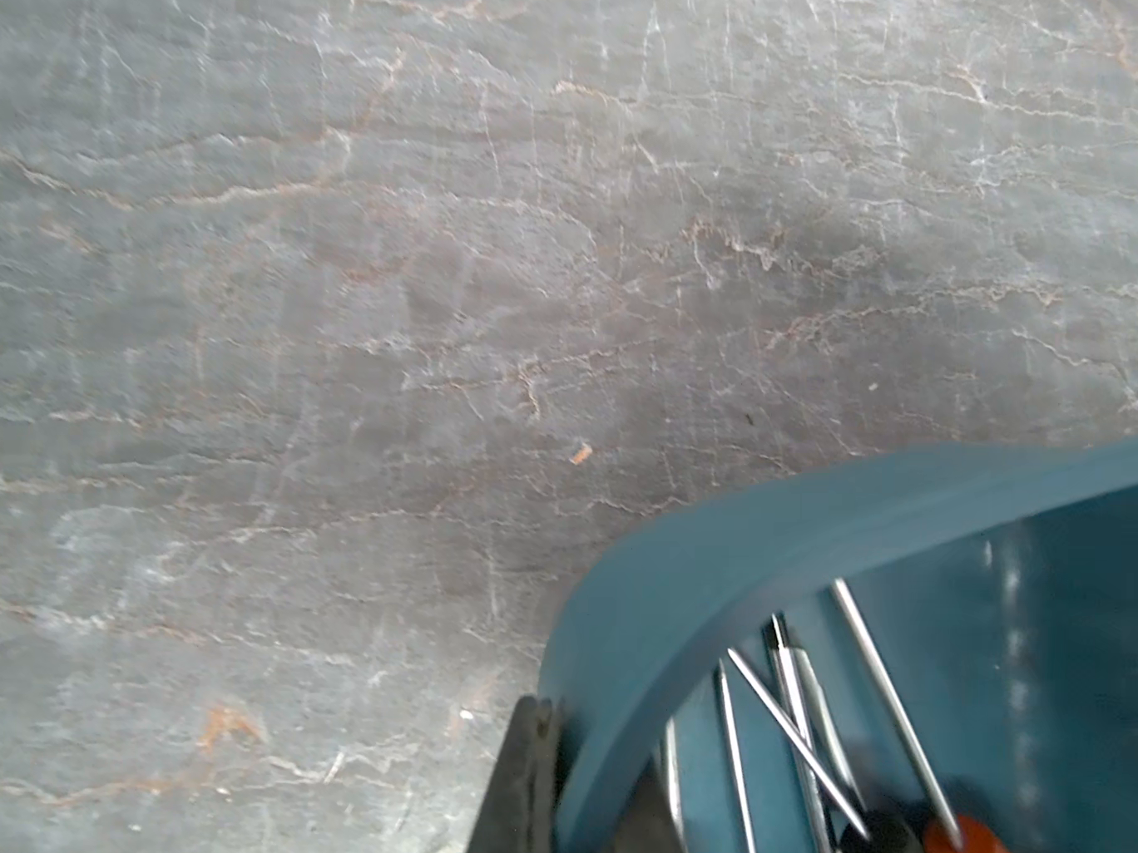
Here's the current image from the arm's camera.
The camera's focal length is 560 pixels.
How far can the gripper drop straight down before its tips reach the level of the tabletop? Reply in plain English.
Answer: The drop is 9.8 centimeters.
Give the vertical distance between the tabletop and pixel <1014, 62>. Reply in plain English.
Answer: It's 0.0 centimeters up.
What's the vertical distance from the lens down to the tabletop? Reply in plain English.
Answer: It's 20.1 centimeters up.
